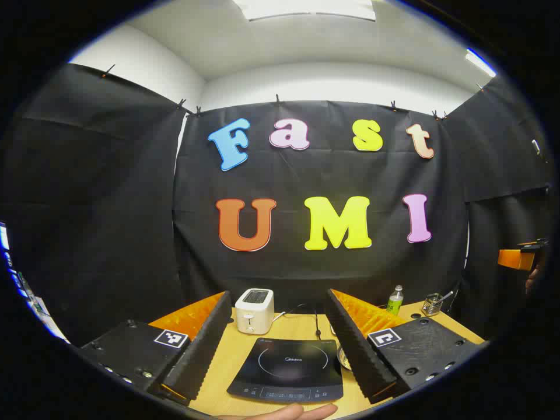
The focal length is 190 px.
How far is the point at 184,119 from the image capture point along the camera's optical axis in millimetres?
1048

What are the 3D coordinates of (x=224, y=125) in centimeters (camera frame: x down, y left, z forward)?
(-59.1, 34.4, 100.8)

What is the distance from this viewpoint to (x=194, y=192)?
94.9 cm

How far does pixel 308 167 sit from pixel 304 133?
245mm

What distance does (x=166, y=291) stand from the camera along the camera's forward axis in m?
0.731

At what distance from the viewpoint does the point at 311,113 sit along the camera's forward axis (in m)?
0.989

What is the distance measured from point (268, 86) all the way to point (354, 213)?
1.478 metres

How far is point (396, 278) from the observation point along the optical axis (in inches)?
30.85

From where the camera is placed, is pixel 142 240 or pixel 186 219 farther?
pixel 186 219

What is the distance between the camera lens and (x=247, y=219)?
0.922m

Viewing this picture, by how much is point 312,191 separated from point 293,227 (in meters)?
0.229

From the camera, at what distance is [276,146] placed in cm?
97.1

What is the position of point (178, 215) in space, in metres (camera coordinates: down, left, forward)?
(0.033, 0.568, 0.932)

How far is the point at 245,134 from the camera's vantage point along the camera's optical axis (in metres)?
0.993

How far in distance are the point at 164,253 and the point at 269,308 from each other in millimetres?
604

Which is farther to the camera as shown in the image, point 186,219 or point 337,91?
point 337,91

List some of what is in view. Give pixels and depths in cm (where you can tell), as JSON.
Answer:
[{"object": "black induction cooktop", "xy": [286, 367]}, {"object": "white toaster", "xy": [254, 310], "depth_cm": 53.9}]

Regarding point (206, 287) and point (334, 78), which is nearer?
point (206, 287)
